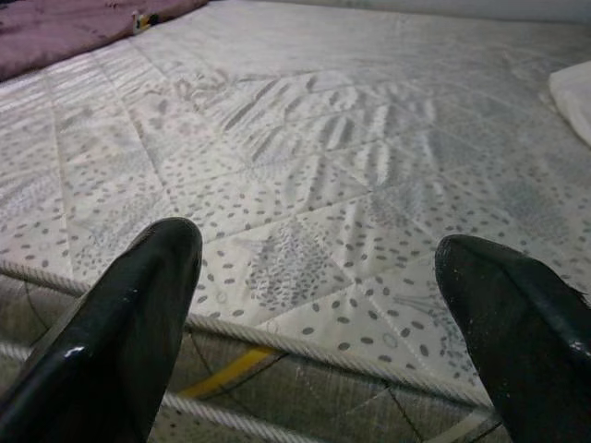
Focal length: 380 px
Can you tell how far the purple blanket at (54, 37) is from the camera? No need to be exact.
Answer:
Around 78 centimeters.
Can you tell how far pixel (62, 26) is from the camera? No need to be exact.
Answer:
Around 85 centimeters.
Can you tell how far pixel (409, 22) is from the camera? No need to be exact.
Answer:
Around 113 centimeters.
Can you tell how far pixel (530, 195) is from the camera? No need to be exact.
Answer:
Around 41 centimeters.
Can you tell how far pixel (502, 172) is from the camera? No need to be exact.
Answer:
Around 44 centimeters.
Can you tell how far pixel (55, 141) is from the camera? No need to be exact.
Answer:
Around 48 centimeters.
